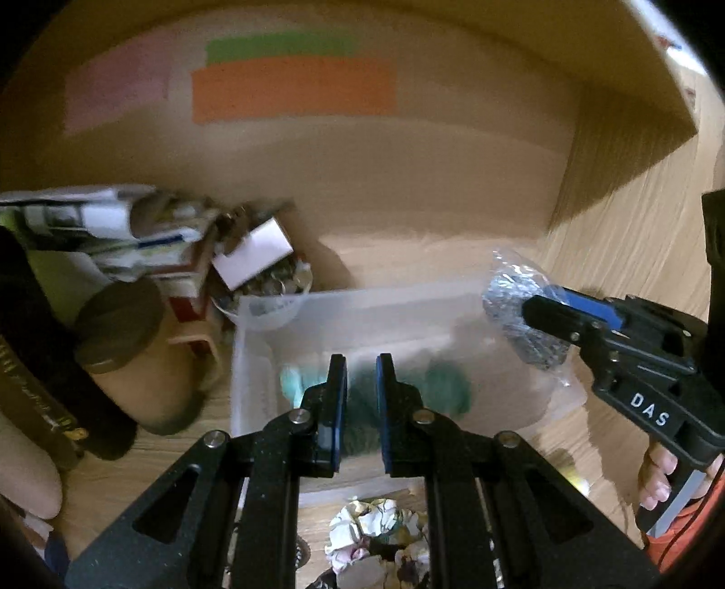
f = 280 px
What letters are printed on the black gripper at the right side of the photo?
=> The white letters DAS are printed on it.
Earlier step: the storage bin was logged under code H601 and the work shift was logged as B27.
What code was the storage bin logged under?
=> H601
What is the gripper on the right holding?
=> A crumpled clear and grey plastic bag
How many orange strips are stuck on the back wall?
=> There is one orange strip on the back wall.
How much farther than the spot at (335,336) is the spot at (332,229) from the camera in cm? Round it.
=> 6 cm
